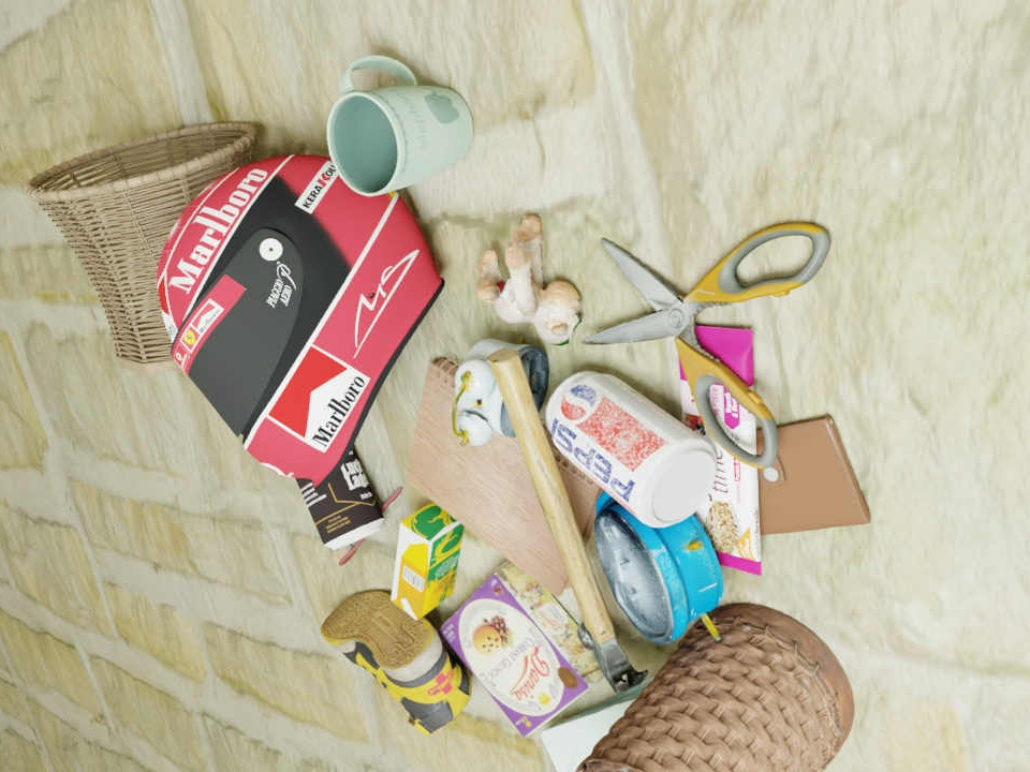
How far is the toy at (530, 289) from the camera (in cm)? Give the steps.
Edge pixels: (485, 251), (568, 342)
Real size ≈ 10.2 cm
Apparent size = sqrt((568 - 485)^2 + (342 - 251)^2) = 123 px
Focal length ≈ 980 px
Distance from the camera = focal length * real size / apparent size = 980 * 10.2 / 123 = 81.3 cm
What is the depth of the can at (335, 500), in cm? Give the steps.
Edge pixels: (344, 456), (378, 530)
Real size ≈ 9.1 cm
Apparent size = sqrt((378 - 344)^2 + (530 - 456)^2) = 81 px
Distance from the camera = focal length * real size / apparent size = 980 * 9.1 / 81 = 110.1 cm
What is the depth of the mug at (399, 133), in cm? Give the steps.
Edge pixels: (326, 125), (473, 125)
Real size ≈ 12.2 cm
Apparent size = 473 - 326 = 147 px
Distance from the camera = focal length * real size / apparent size = 980 * 12.2 / 147 = 81.3 cm
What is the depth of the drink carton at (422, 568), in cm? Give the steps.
Edge pixels: (433, 503), (416, 620)
Real size ≈ 12.6 cm
Apparent size = sqrt((433 - 416)^2 + (620 - 503)^2) = 118 px
Distance from the camera = focal length * real size / apparent size = 980 * 12.6 / 118 = 104.6 cm
